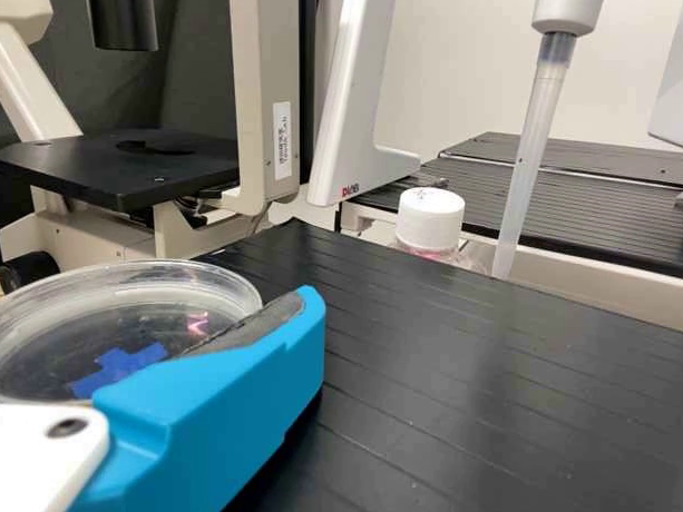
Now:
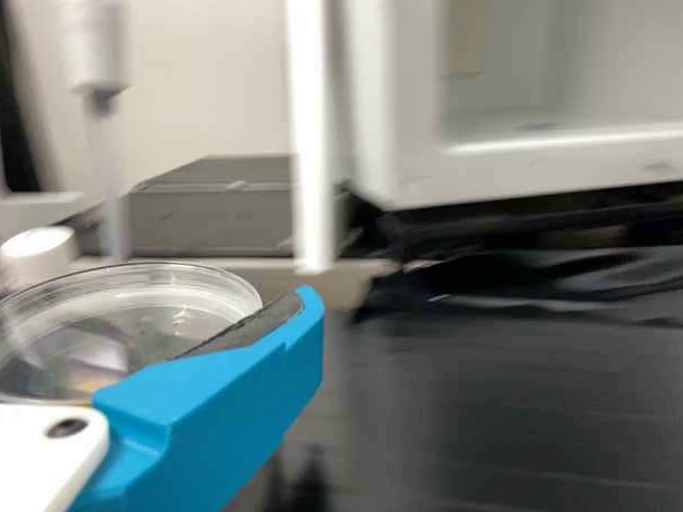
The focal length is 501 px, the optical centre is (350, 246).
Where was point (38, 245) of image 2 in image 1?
[443, 205]
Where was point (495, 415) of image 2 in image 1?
out of view
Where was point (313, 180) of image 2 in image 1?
out of view
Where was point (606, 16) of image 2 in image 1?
out of view
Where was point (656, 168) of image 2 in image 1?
out of view
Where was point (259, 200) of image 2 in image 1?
[602, 191]
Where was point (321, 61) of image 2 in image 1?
out of view
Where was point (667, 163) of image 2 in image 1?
out of view
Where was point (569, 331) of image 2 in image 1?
out of view
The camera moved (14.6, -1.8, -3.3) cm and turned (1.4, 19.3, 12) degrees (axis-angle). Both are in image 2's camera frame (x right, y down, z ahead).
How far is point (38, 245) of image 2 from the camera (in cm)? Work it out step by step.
Same point in image 1: (443, 205)
Lens distortion: small
With the camera's turn undone = (443, 205) rotated by (-1.4, -19.3, -12) degrees = (265, 217)
Disparity in x = 265 - 38 = 227 px
Pixels from centre = 265 - 350 = -85 px
Depth = (focal length × move right - pixels from centre × move ahead) / disparity = (501 × 14.6 - (-85) × (-3.3)) / 227 = (7314.6 - 280.5) / 227 = 7034.1 / 227 = 31.0 cm
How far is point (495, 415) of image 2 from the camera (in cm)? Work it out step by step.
Same point in image 1: out of view, so can't triangulate
Estimated depth ≈ 19.0 cm
